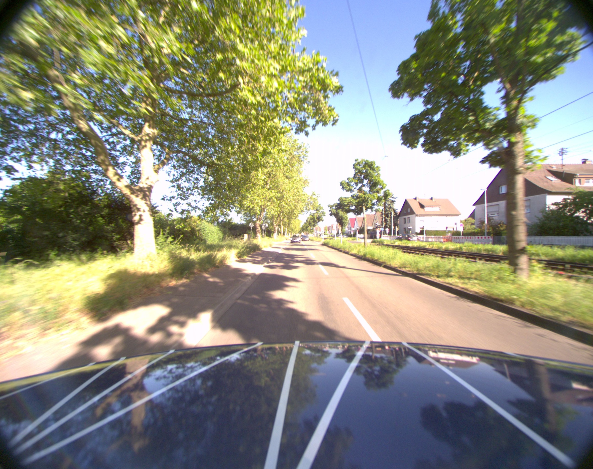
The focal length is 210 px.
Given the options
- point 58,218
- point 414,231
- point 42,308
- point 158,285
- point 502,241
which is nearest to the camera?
point 42,308

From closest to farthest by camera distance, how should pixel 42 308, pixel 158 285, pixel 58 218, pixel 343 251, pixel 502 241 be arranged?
1. pixel 42 308
2. pixel 158 285
3. pixel 58 218
4. pixel 343 251
5. pixel 502 241

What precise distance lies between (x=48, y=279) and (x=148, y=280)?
223cm

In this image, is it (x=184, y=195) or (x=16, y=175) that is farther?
(x=184, y=195)

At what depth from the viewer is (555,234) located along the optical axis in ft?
68.5

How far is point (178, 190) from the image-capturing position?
10.7m

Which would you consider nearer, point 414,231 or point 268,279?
point 268,279

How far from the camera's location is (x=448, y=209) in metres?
54.0

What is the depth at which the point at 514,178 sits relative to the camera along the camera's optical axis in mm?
5040

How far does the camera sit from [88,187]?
1086 centimetres

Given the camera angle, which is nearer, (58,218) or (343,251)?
(58,218)

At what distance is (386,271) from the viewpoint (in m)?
8.90

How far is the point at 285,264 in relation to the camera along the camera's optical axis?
1151 cm

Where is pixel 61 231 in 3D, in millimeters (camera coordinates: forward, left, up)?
(8913, 10109, 223)

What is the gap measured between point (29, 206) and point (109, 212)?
8.80 feet

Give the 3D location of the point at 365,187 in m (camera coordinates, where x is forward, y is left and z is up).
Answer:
(16.43, -5.37, 3.91)

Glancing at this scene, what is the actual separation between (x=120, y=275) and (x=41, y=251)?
6.51m

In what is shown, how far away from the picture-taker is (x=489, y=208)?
33.2 m

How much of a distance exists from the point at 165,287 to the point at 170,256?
6.77 ft

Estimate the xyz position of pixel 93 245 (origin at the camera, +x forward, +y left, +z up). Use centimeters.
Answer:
(1165, 1141, -46)

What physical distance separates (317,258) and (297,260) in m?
2.01

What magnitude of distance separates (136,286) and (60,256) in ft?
23.8

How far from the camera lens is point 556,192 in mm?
24952
